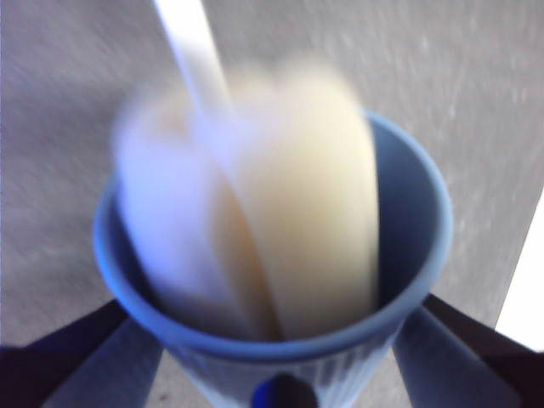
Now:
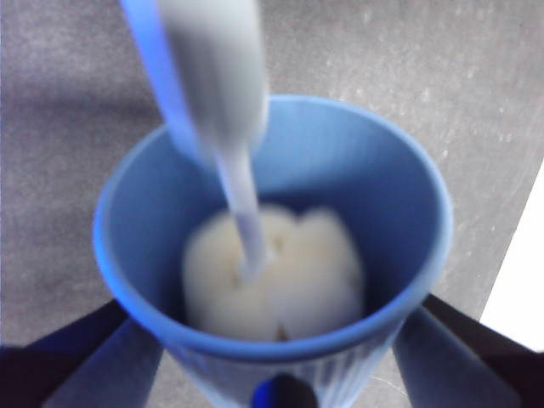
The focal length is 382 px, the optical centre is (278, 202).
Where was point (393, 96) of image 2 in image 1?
[387, 46]
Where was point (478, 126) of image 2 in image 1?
[487, 81]
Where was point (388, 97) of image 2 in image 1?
[380, 47]
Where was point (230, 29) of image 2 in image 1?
out of view
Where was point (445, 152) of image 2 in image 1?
[452, 111]
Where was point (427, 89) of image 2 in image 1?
[425, 39]
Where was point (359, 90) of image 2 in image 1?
[346, 38]
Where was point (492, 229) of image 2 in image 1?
[513, 196]
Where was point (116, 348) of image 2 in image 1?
on the gripper
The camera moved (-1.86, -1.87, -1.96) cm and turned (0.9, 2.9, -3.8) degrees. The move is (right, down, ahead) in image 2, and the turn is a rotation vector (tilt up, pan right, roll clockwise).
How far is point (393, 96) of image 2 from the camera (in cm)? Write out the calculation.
Same point in image 1: (387, 46)
Lens distortion: small
Corrected for the turn = (387, 46) rotated by (-0.9, -2.9, 3.8) degrees = (375, 62)
Shift in y = 62 - 96 = -34 px
Pixels from centre = 62 - 202 = -140 px
Depth = (focal length * move down - pixels from centre * move ahead) / shift = (382 * (-1.87) - (-140) * (-1.96)) / (-34) = (-714.34 - 274.4) / (-34) = -988.74 / (-34) = 29.1 cm
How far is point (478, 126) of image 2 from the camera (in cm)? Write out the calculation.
Same point in image 1: (487, 81)
Lens distortion: small
Corrected for the turn = (487, 81) rotated by (-0.9, -2.9, 3.8) degrees = (469, 104)
Shift in y = 104 - 126 = -22 px
Pixels from centre = 104 - 202 = -98 px
Depth = (focal length * move down - pixels from centre * move ahead) / shift = (382 * (-1.87) - (-98) * (-1.96)) / (-22) = (-714.34 - 192.08) / (-22) = -906.42 / (-22) = 41.2 cm
